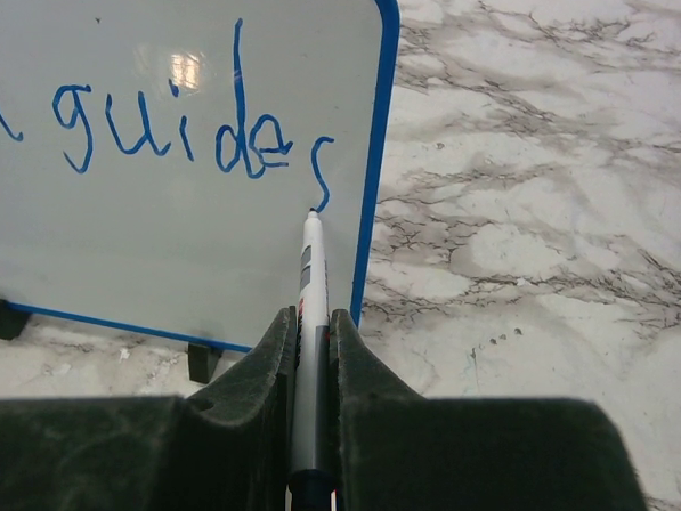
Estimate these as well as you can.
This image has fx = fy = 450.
1. Quick one: the marker at pixel (309, 270) nearer the lens than the whiteboard at pixel (175, 248)?
yes
2. What is the distance between the camera and pixel (288, 120)?
17.1 cm
3. Now determine: pixel (172, 14) or pixel (289, 443), which is farther from the camera?
pixel (172, 14)
4. what is distance of pixel (98, 34) to the camera
16.5 cm
5. From the camera's point of view, how much farther is pixel (381, 217) than pixel (172, 212)?
12.9 cm
6. Looking at this photo, what's the depth of pixel (424, 153)?
37.1 cm
7. Find the real distance, not the image one, between the whiteboard at pixel (175, 248) and pixel (289, 443).
15.7 cm
